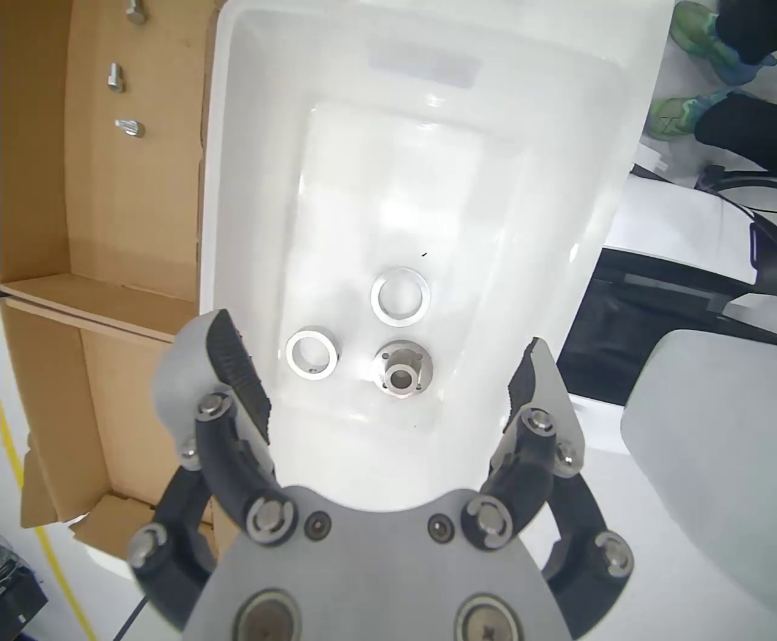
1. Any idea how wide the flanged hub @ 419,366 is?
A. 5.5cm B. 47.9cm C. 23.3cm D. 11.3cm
A.
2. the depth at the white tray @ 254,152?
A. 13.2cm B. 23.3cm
B.
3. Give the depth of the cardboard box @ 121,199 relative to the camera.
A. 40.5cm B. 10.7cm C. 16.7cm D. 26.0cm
D.
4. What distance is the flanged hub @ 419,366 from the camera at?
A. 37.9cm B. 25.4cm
B.
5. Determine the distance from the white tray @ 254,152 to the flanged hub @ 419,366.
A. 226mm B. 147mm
A.
